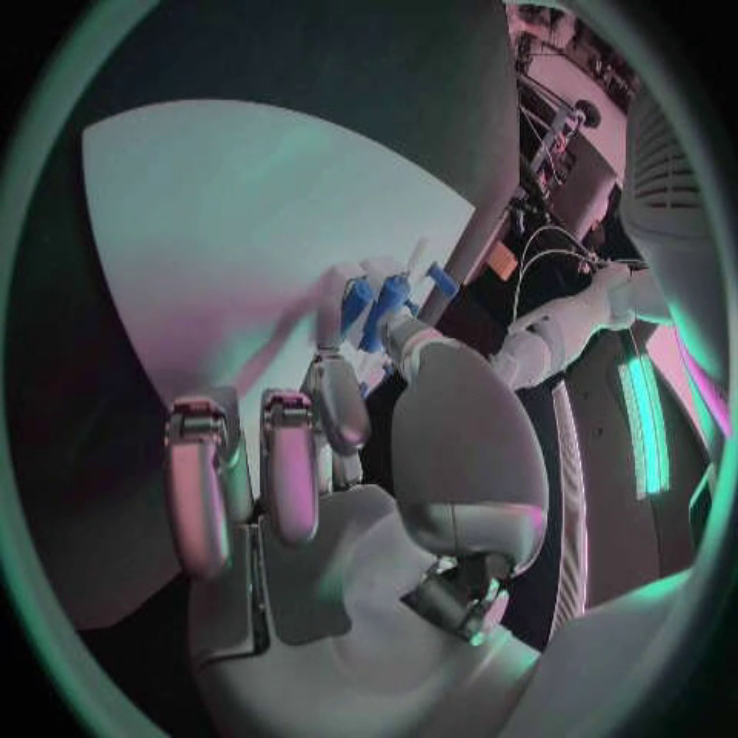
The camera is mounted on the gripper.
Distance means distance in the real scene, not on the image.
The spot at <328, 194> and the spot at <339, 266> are 44 mm apart.
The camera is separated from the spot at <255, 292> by 91 mm.
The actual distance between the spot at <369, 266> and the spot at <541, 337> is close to 370 mm.
